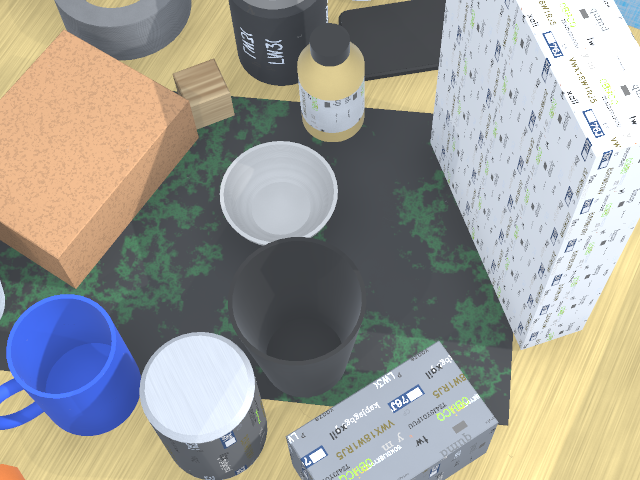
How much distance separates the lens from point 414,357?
2.405 feet

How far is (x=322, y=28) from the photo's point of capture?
0.818 m

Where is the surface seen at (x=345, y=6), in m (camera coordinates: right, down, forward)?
(0.022, -0.203, 0.958)

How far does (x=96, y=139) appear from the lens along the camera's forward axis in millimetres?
840

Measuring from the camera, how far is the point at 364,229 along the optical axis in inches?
33.99

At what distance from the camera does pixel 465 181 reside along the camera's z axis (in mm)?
822

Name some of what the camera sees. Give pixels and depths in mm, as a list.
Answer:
- cup (298, 312): 820 mm

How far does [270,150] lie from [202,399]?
9.70 inches

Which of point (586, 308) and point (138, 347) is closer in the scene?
point (586, 308)

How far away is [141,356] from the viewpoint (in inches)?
32.47

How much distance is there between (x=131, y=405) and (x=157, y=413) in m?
0.113

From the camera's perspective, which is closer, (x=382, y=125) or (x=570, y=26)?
(x=570, y=26)

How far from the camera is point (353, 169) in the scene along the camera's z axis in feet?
2.909

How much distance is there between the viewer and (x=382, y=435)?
2.333 ft

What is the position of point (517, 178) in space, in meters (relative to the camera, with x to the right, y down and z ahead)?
(0.125, -0.039, 0.693)

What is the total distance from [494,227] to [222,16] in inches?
13.00

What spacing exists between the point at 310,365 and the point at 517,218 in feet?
0.545

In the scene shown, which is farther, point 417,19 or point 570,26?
point 417,19
